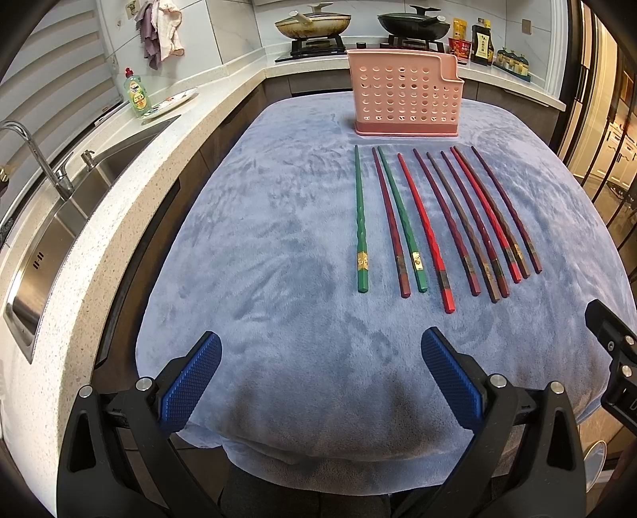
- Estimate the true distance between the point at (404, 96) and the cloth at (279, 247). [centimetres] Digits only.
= 29.7
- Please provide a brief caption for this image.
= Chopsticks and a pink basket in a kitchen
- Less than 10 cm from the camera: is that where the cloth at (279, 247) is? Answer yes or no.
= No
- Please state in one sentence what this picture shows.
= The picture shows a kitchen in which red, green and brown chopsticks are laid out beside a pink basket on a surface covered with a blue-grey cloth, with black gripper jaws in the foreground.
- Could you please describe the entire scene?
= A surface draped in soft blue-grey fabric holds a row of chopsticks in several colours and a perforated pink basket. Around it runs a pale kitchen counter with a stainless steel sink on the left and two lidded pans on a stove at the back. Black gripper parts with blue textured pads are visible in the foreground.
